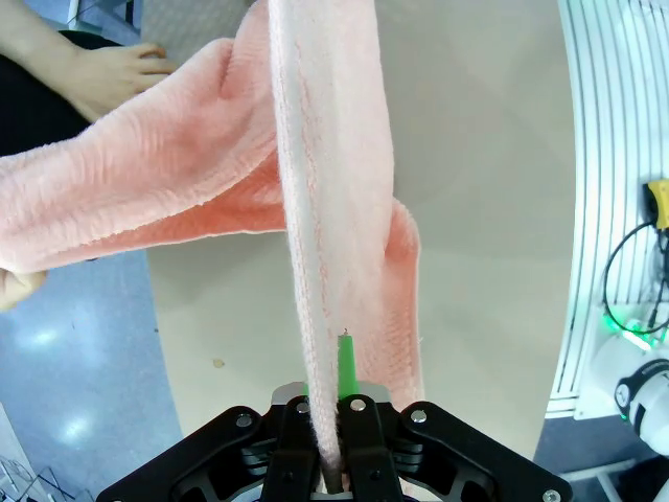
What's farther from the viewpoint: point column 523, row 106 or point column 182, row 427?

Point column 182, row 427

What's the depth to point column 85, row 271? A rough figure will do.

64 inches

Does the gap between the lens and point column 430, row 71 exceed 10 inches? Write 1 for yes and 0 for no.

1

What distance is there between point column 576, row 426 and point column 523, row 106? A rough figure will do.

68 inches

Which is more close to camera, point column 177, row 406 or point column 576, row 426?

Point column 177, row 406

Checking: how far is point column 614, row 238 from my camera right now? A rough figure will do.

21 inches

